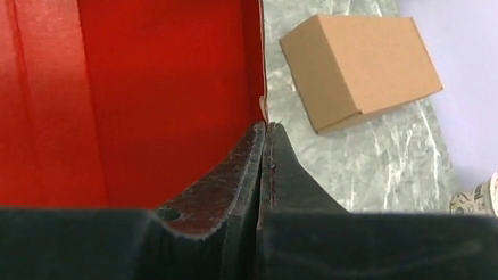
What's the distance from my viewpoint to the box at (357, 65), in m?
Around 0.392 m.
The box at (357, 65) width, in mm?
My estimate is 95 mm.
